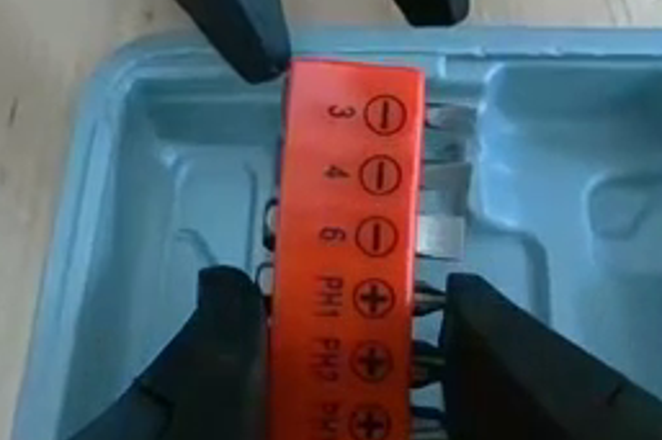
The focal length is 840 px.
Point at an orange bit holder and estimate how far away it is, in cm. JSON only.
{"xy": [351, 153], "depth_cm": 11.2}
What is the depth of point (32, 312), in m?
0.14
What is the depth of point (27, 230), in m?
0.15
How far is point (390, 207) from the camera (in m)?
0.11
